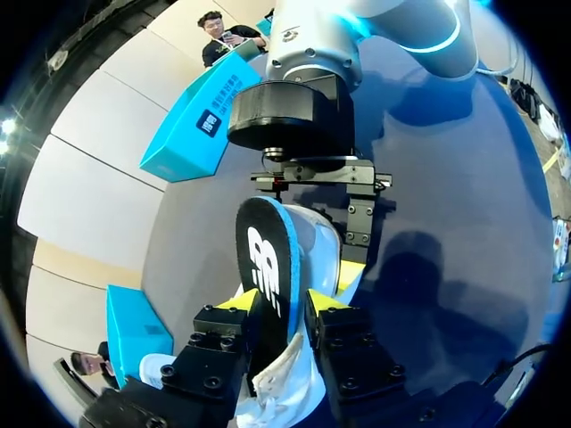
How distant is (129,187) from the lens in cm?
126.4

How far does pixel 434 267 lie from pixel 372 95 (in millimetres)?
277

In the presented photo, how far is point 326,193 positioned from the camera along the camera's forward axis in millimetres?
240

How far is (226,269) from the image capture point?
29.4 centimetres

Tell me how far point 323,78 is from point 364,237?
12.6 centimetres

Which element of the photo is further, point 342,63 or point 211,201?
point 211,201

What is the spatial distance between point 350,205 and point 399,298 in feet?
0.375

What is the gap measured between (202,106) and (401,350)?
0.541 metres

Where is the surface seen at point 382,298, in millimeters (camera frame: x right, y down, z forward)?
(101, 82, 163)

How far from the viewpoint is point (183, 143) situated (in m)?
0.330

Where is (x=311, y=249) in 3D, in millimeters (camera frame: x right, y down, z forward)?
(17, 19, 112)

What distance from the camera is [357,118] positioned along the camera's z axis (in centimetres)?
24.7

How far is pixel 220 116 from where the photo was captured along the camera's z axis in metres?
0.392

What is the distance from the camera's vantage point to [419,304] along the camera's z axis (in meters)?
0.138

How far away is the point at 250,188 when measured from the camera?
322 millimetres

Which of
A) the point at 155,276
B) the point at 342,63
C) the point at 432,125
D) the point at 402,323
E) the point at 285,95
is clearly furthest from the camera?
the point at 155,276

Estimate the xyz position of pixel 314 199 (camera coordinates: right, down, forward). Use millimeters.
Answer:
(40, -25, 246)

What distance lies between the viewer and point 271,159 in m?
0.119

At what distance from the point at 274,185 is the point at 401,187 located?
0.146 meters

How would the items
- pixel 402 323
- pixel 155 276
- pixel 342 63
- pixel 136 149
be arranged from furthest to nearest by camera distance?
pixel 136 149 → pixel 155 276 → pixel 402 323 → pixel 342 63

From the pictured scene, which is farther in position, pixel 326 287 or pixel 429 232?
pixel 429 232

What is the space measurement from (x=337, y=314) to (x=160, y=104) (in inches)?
86.51

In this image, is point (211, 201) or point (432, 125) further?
point (211, 201)
